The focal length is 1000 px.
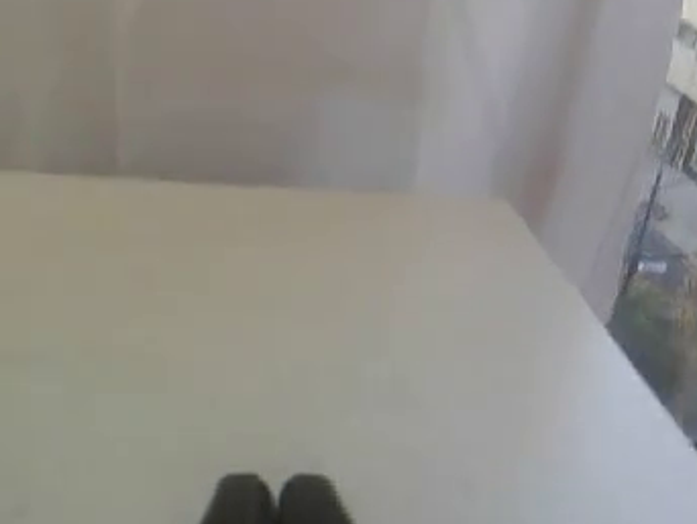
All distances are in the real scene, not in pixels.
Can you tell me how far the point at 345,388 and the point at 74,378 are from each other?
0.450 feet

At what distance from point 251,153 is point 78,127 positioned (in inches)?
5.56

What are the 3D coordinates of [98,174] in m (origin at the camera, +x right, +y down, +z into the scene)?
(-0.205, -0.072, 0.811)

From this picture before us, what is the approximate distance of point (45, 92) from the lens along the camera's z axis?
77.7 centimetres

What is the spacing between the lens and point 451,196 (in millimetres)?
794

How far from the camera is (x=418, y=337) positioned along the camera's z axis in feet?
1.883

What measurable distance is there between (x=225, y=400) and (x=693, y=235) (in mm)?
2548

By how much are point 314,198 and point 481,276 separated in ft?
0.497

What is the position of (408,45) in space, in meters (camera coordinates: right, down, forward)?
(0.046, -0.169, 0.798)

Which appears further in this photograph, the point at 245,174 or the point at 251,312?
the point at 245,174

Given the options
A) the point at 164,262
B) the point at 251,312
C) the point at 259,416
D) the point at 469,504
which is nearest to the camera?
the point at 469,504

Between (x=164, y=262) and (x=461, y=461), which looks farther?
(x=164, y=262)

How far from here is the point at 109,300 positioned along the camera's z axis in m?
0.563

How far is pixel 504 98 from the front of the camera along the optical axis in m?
0.824

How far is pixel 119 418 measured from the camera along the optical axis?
0.462 metres

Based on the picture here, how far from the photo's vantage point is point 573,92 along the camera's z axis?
825 millimetres

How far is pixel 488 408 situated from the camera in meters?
0.515

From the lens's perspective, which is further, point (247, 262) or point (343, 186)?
point (343, 186)

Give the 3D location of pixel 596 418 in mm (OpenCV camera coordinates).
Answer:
(124, 80, 521)

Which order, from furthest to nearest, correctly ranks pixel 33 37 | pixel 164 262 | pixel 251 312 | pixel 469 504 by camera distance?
pixel 33 37 → pixel 164 262 → pixel 251 312 → pixel 469 504

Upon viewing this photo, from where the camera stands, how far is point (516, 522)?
17.13 inches

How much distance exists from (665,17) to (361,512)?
20.88 inches

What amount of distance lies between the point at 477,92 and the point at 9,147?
14.92 inches
